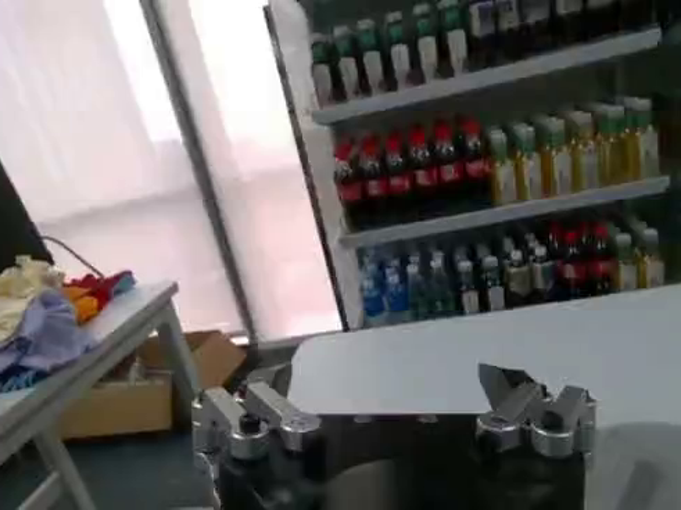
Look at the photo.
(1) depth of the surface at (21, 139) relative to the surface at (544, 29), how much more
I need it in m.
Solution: 0.92
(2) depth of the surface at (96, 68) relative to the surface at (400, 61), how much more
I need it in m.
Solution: 0.72
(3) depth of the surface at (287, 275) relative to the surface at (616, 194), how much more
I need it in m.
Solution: 0.93
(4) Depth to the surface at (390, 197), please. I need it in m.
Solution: 1.31
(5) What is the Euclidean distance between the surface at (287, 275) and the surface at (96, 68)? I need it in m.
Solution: 1.17
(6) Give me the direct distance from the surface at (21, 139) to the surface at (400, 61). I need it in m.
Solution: 1.80
